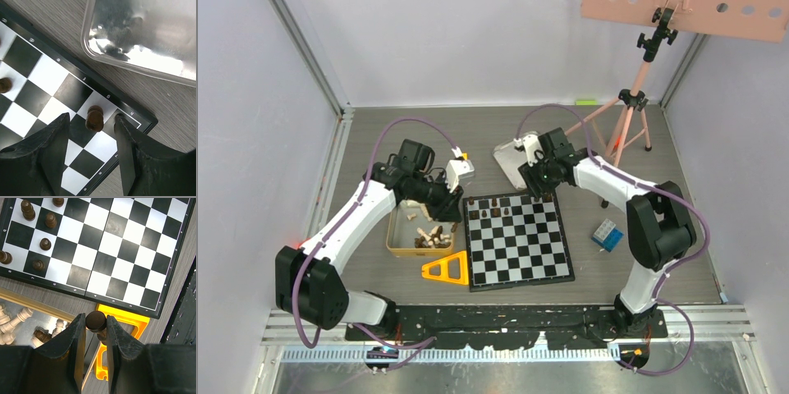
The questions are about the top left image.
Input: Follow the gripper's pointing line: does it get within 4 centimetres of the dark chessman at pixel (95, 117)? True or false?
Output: True
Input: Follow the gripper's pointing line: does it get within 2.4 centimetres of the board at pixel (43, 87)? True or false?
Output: False
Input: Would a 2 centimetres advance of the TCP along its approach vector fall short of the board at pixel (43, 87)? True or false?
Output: True
